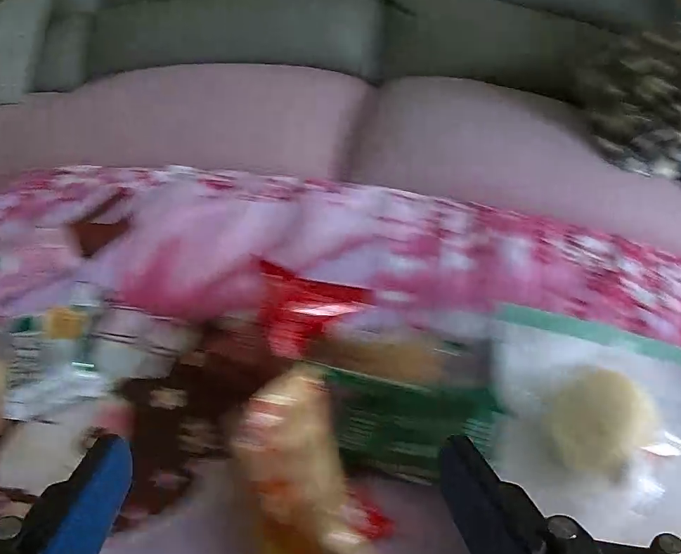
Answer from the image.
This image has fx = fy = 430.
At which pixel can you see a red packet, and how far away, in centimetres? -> 303,311, 20 centimeters
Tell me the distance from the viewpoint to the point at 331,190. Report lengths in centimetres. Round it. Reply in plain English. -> It's roughly 38 centimeters from the lens.
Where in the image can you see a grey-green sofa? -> 282,16
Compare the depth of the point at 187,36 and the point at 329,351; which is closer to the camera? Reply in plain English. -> Should be the point at 329,351.
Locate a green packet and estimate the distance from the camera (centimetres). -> 402,417, 18 centimeters
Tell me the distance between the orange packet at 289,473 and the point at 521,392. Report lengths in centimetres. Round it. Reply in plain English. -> About 14 centimeters apart.
